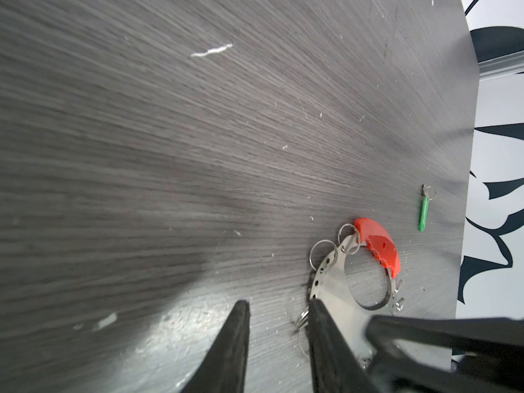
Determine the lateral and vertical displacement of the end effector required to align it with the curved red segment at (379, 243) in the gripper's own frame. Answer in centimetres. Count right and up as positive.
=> (+10, -6)
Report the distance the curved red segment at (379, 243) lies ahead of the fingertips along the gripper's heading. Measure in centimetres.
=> 11
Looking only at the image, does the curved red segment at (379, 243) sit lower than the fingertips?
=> no
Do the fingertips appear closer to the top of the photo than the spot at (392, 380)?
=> yes
